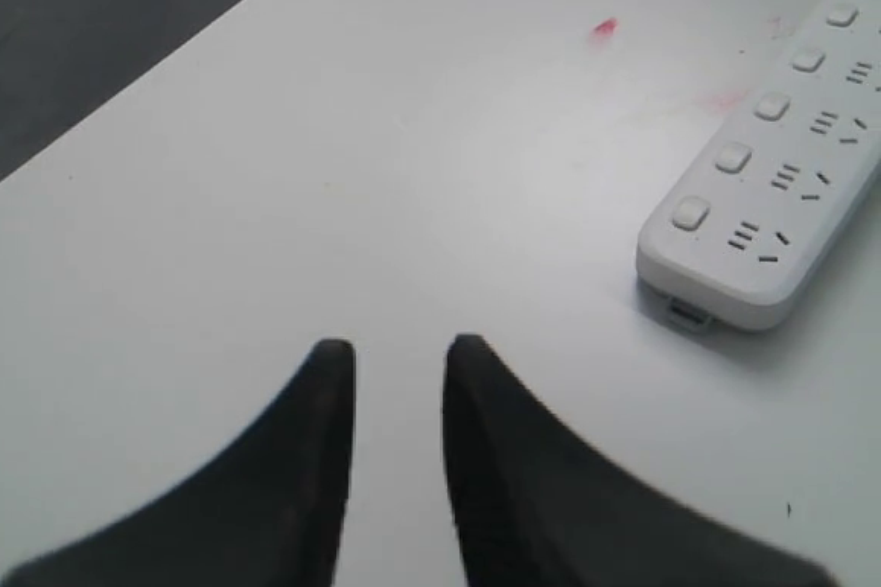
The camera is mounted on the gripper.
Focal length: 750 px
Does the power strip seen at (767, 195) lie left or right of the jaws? Right.
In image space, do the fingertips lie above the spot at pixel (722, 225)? No.
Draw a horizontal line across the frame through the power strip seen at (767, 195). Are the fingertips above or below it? Below.
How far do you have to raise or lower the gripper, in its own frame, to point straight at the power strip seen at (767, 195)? Down 1.7 inches.
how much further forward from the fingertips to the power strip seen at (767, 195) 9.4 inches.
